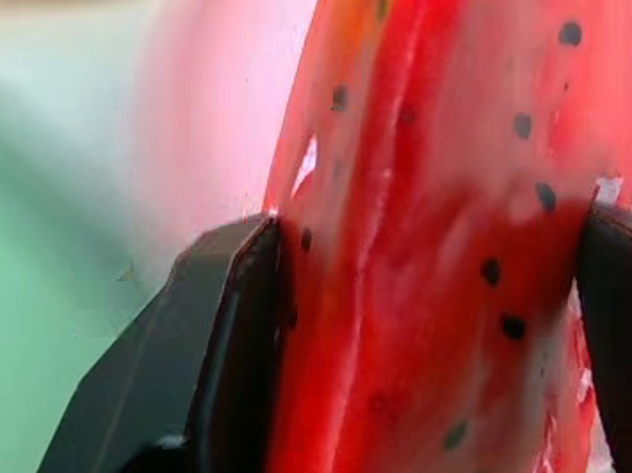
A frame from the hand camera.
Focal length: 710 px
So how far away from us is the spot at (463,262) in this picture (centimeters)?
7.7 cm.
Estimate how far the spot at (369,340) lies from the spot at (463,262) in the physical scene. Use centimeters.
Somewhere around 1.5 cm.
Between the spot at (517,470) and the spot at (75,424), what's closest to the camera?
The spot at (75,424), it seems.
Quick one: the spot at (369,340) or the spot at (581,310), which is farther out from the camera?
It would be the spot at (581,310).
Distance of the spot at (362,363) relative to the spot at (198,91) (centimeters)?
Looks like 15.5 cm.
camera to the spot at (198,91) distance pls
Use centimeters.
About 20.9 cm.
